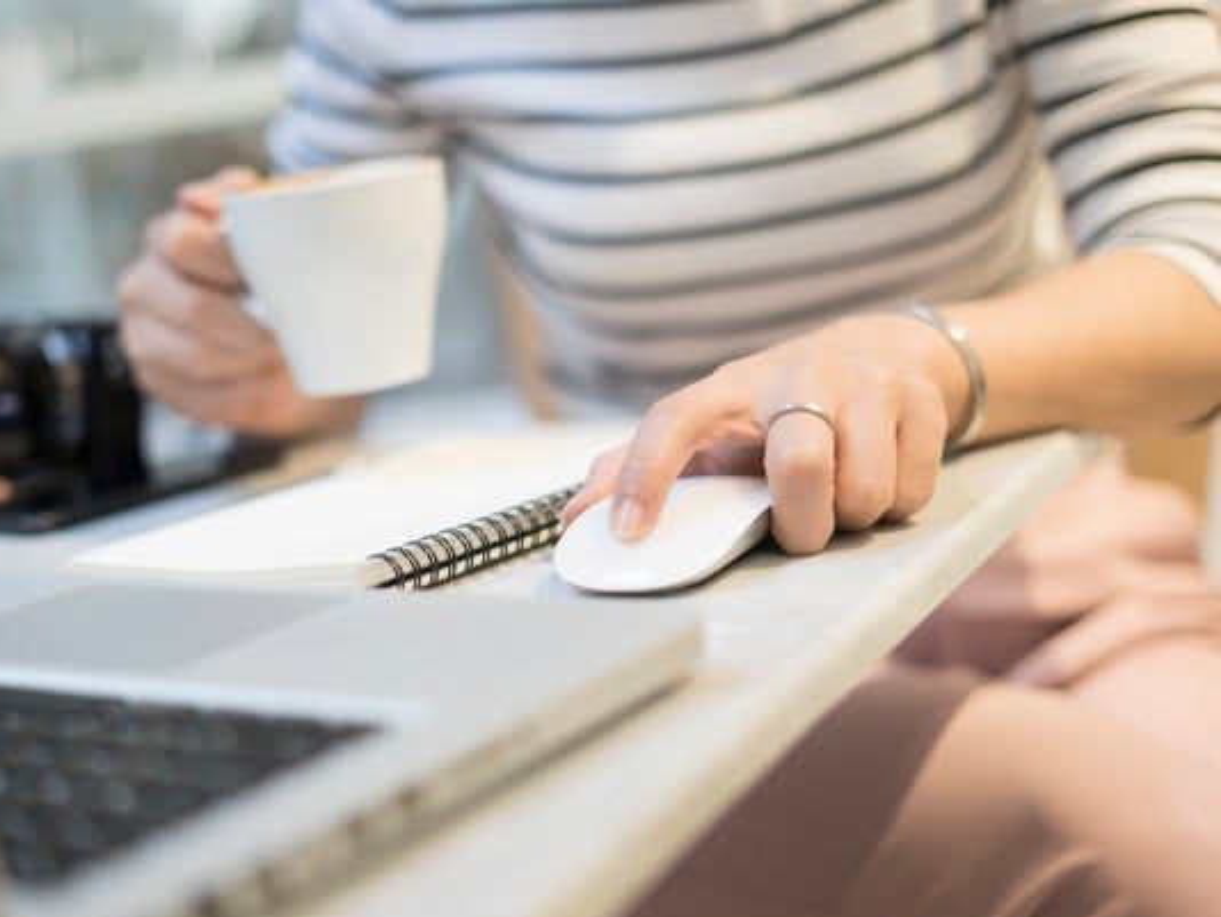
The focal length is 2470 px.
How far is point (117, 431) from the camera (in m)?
1.18
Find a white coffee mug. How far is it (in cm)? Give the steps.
Position in the image: (346, 268)
Edge pixels: (337, 168), (360, 392)
Apparent size = √((360 − 337)² + (392 − 168)²) = 225 px
Real size ≈ 9.4 cm
Depth = focal length × real size ÷ apparent size = 2470 × 9.4 ÷ 225 = 103.2 cm
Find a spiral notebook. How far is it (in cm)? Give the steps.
Position in the image: (387, 515)
Edge pixels: (72, 565), (629, 428)
Apparent size = √((629 − 72)² + (565 − 428)²) = 574 px
Real size ≈ 21.4 cm
Depth = focal length × real size ÷ apparent size = 2470 × 21.4 ÷ 574 = 92.1 cm
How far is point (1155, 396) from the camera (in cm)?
96.5
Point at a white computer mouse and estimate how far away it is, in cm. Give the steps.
Position in the image: (673, 538)
Edge pixels: (556, 572), (769, 506)
Apparent size = √((769 − 556)² + (572 − 506)²) = 223 px
Real size ≈ 7.4 cm
Depth = focal length × real size ÷ apparent size = 2470 × 7.4 ÷ 223 = 82.0 cm
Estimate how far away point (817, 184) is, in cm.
112.9
